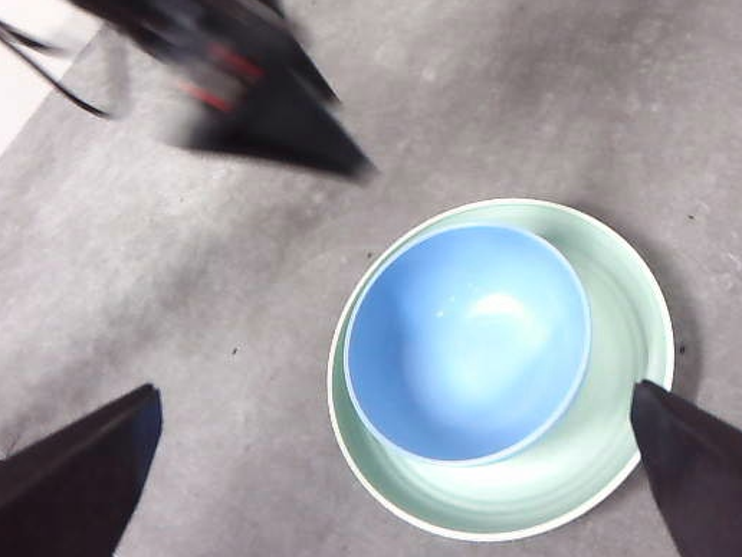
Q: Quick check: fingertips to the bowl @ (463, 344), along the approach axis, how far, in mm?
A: The gripper's remaining advance to be level with the bowl @ (463, 344) is 241 mm.
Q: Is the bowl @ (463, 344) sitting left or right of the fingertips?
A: With the gripper as reference, the bowl @ (463, 344) sits to the right.
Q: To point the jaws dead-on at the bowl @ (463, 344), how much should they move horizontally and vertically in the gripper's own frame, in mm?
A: In gripper coordinates, pointing the fingers straight at the bowl @ (463, 344) calls for a shift of 40 mm to the right and 125 mm down.
